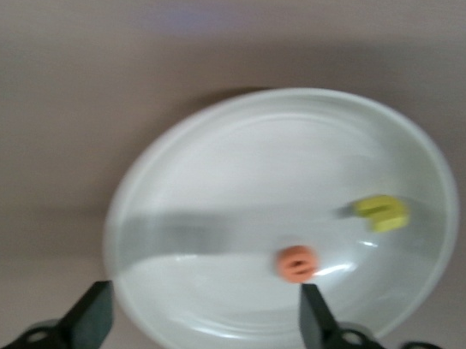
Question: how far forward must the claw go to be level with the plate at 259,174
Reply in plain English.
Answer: Projected onto the approach axis, the distance from the fingertips to the plate at 259,174 comes to 3 cm.

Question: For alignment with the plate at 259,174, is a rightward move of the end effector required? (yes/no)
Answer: Yes

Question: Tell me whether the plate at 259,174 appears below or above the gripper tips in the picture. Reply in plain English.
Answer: The plate at 259,174 appears above the gripper tips in the picture.

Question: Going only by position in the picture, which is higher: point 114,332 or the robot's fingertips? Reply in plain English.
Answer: The robot's fingertips are higher in the picture.

